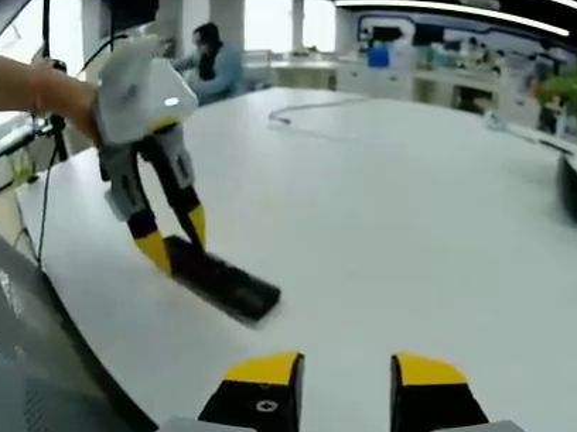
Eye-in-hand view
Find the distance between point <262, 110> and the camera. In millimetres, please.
865 millimetres.
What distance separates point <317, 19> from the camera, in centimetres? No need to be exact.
459 centimetres.
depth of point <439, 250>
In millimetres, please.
284 millimetres.
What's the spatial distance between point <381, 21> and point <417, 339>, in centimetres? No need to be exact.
571 centimetres.
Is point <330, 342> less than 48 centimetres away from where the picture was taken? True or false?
True.
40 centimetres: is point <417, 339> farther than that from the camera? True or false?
False.
